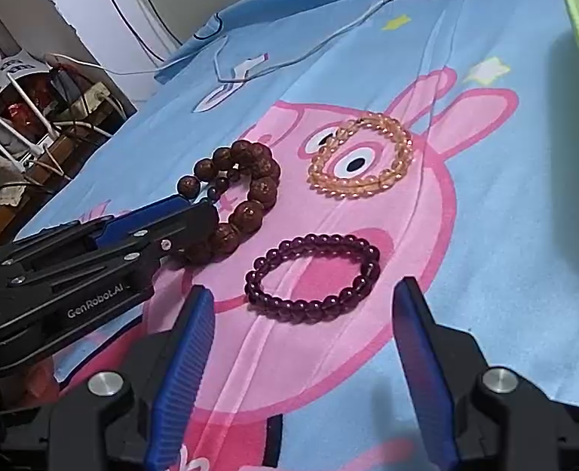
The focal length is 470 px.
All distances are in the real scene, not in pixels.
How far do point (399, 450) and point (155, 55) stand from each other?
838 millimetres

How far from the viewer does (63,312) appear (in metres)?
0.16

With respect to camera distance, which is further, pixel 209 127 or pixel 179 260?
pixel 209 127

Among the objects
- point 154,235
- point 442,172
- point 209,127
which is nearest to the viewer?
point 442,172

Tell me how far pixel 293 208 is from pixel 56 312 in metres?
0.14

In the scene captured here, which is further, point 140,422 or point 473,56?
point 473,56

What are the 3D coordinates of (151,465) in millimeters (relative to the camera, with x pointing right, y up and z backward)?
(-23, -38, -68)

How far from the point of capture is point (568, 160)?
15.6 centimetres

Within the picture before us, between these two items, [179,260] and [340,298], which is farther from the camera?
[179,260]

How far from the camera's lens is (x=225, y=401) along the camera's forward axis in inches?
7.04

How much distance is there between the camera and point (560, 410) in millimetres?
73

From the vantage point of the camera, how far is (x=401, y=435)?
5.02 inches

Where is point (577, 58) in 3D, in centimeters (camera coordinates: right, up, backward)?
(14.7, 8.5, -18.9)

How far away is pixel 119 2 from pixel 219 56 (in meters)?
0.32

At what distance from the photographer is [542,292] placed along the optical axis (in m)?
0.13

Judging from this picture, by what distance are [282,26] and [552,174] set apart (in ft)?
1.48

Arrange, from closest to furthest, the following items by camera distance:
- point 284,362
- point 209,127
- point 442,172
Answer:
1. point 284,362
2. point 442,172
3. point 209,127

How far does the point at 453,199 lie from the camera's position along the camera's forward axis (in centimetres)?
18.3

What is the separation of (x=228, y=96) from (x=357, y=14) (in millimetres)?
154

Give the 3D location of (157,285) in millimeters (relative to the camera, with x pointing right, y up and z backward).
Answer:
(-80, -32, -274)

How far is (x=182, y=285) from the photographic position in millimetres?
257

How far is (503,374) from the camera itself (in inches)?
3.05

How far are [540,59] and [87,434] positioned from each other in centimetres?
25.1
